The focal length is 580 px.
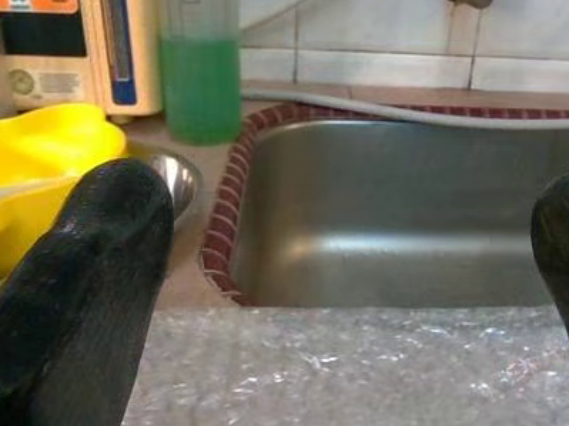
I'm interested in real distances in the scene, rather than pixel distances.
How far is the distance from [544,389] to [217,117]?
0.308 metres

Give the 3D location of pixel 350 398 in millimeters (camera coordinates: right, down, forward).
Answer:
(23, 64, 202)

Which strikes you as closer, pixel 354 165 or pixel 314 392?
pixel 314 392

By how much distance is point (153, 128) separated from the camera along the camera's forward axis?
0.458 metres

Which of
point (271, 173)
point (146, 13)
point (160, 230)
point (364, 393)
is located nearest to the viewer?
point (160, 230)

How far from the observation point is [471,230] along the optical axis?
0.579m

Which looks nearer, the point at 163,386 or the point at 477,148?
the point at 163,386

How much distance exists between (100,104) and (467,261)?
1.224 ft

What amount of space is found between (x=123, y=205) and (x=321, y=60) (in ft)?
1.761

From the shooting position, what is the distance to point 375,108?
0.532m

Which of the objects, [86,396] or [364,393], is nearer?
[86,396]

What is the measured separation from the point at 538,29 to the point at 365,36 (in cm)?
18.2

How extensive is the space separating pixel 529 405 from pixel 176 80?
32.5 centimetres

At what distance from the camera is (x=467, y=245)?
0.579 metres

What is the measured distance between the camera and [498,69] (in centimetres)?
59.4

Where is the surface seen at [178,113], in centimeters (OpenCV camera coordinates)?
(-8.0, -7.6, 43.5)

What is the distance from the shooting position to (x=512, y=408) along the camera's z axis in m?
0.196

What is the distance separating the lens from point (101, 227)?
0.078 meters

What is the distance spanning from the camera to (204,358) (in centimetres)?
22.0

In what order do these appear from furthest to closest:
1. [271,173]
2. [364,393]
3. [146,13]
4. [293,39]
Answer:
[293,39], [271,173], [146,13], [364,393]

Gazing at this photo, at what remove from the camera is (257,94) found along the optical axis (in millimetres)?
542

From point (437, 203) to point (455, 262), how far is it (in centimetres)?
6.3

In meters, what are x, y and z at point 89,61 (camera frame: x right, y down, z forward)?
(-0.144, -0.112, 0.422)
